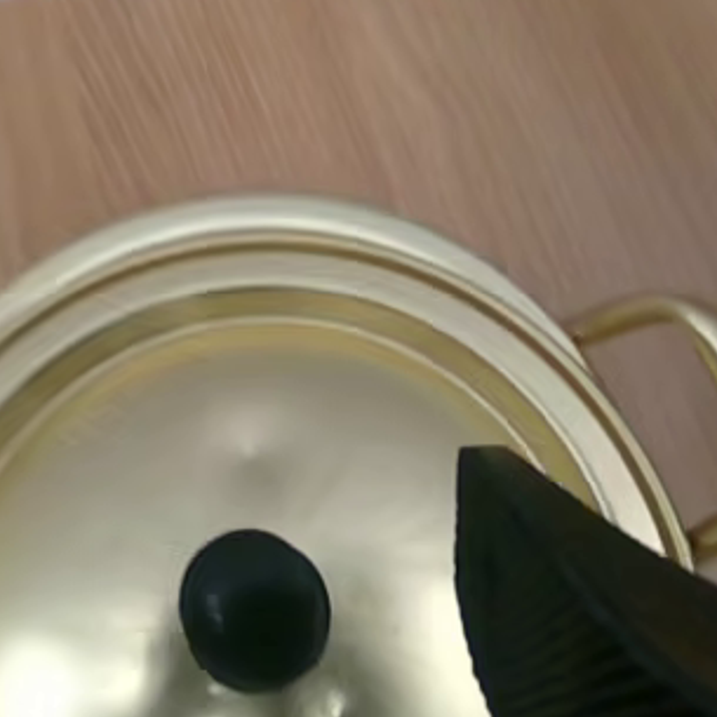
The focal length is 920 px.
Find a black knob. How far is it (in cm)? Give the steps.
Position in the image: (252, 607)
Endpoints: (255, 530), (255, 692)
Size in pixels = 692 - 530 = 162 px
Actual size ≈ 2.6 cm
Depth = focal length · actual size / size in pixels = 920 · 2.6 / 162 = 14.8 cm
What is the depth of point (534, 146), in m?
0.298
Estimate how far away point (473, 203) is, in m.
0.290
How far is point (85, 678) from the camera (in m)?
0.172
